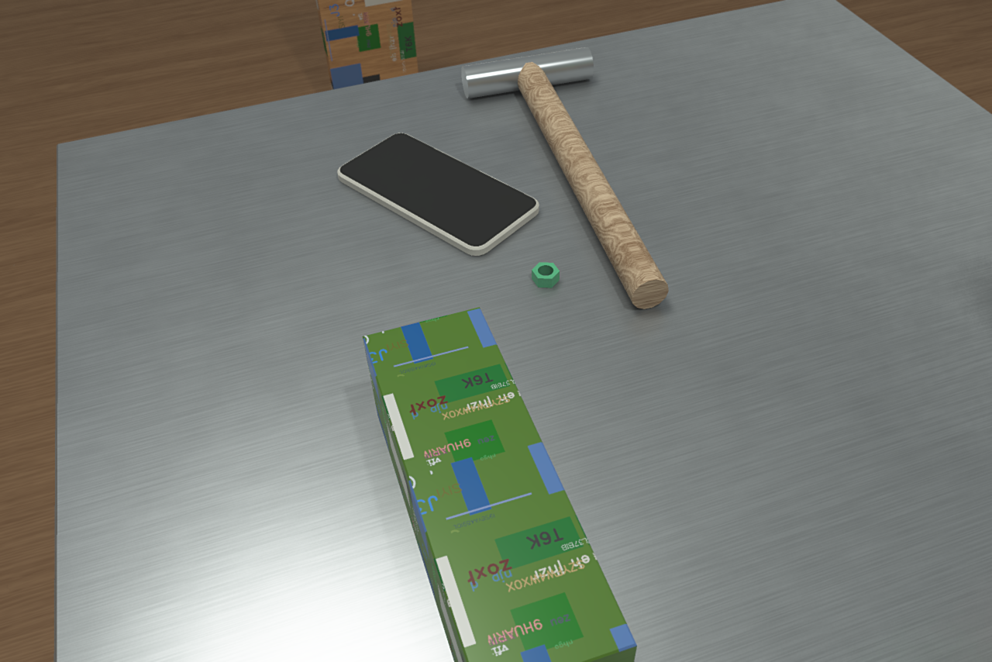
the hammer at (574,158) depth estimate	658 mm
estimated 3D distance, the phone at (439,193) to the nut at (547,270)	112 mm
further back: the nut at (547,270) or the spot at pixel (948,524)	The nut at (547,270)
measured depth of the phone at (439,193)	660 mm
distance between the hammer at (574,158) and the spot at pixel (284,21)	2289 mm
the spot at pixel (453,553) z-depth	383 mm
range to the spot at pixel (713,153)	699 mm
